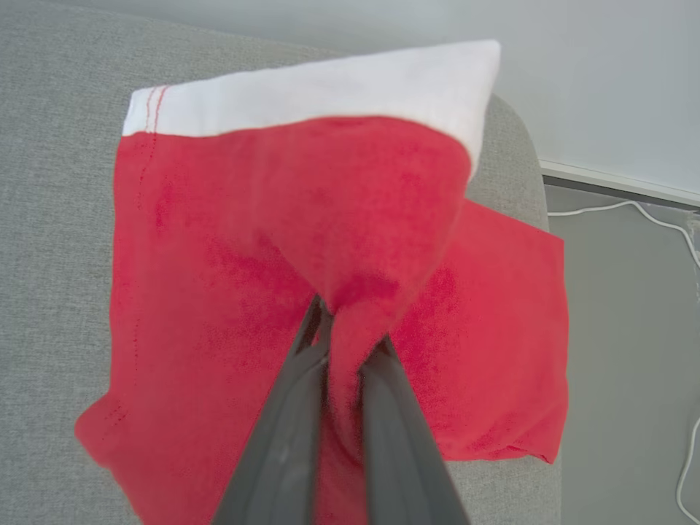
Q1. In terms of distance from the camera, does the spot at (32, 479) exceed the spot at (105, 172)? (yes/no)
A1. No

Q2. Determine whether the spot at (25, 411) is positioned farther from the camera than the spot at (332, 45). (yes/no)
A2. No

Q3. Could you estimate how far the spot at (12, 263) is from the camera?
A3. 201 millimetres

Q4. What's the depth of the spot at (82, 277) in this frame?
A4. 204 millimetres

